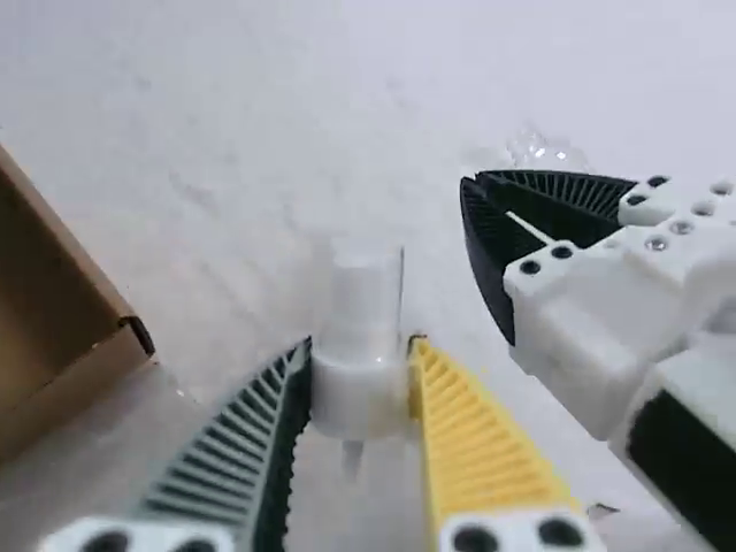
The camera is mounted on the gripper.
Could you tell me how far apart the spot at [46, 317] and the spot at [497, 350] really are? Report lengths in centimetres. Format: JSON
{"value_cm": 20.7}
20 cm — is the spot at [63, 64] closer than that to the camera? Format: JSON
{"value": false}
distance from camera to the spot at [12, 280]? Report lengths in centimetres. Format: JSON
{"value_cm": 22.2}
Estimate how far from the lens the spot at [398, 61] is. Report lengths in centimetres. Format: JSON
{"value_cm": 33.1}
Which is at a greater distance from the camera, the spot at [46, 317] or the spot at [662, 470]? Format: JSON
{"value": "spot at [46, 317]"}
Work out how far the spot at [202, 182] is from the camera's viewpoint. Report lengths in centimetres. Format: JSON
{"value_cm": 26.0}
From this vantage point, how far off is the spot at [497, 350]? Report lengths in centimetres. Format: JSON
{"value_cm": 26.4}
